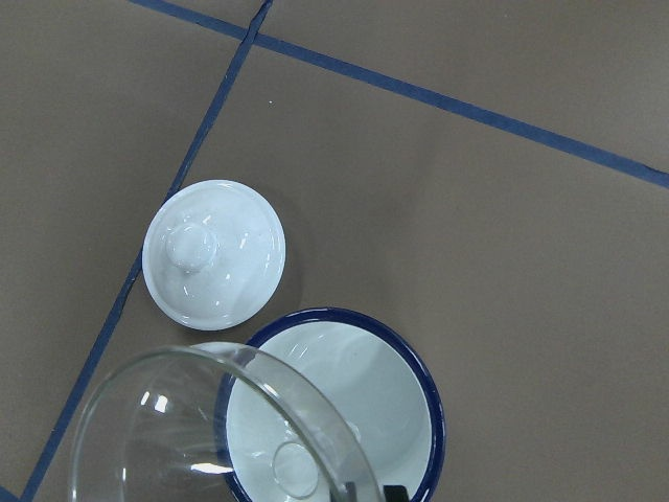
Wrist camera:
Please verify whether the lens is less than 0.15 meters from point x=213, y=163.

Nope

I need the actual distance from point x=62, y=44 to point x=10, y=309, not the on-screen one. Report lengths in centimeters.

22.5 centimeters

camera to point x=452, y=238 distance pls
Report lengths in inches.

12.9 inches

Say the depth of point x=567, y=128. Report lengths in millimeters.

323 millimeters

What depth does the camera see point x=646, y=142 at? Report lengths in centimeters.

31.2 centimeters

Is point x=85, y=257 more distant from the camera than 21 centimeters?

Yep

